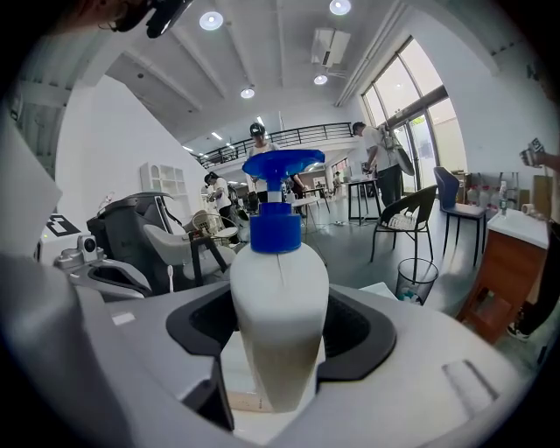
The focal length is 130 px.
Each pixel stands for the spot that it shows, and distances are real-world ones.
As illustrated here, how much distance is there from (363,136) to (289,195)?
1537mm

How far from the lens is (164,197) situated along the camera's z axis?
1.012 metres

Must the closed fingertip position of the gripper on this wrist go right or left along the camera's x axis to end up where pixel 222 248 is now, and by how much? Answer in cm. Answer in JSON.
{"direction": "left", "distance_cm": 44.5}

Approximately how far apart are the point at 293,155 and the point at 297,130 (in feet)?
21.572

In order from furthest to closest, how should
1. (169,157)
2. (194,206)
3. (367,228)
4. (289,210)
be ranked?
(194,206)
(169,157)
(367,228)
(289,210)

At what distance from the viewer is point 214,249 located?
0.690m

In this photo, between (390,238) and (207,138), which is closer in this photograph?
(390,238)

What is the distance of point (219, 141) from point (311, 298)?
25.301ft

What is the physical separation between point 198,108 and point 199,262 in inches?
282.21

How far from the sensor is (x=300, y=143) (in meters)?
5.357

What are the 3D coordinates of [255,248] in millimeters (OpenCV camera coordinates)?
(-14, 16, 74)

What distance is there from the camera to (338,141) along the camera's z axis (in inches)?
197.21

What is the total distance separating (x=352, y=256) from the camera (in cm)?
124.8

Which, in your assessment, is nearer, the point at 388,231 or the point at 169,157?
the point at 388,231

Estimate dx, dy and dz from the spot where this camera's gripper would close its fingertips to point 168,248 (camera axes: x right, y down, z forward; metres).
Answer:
(-0.595, 0.094, 0.475)

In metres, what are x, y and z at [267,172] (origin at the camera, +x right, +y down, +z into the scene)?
(-0.008, -0.029, 0.077)

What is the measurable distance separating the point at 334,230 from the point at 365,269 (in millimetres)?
1109

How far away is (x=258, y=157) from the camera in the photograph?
7.3cm

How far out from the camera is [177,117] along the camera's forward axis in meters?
4.188

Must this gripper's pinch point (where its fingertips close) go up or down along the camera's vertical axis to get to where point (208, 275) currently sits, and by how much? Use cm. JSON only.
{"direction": "down", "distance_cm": 27.3}

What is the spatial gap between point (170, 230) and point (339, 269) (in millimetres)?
1608

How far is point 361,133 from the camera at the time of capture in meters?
1.593

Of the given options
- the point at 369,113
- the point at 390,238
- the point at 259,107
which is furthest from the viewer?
the point at 259,107

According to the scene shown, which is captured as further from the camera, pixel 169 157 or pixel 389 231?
pixel 169 157

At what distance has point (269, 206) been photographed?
2.92 inches

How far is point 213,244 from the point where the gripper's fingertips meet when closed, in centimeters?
68.7

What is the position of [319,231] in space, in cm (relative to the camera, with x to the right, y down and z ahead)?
(67.5, 18.1, 219.6)
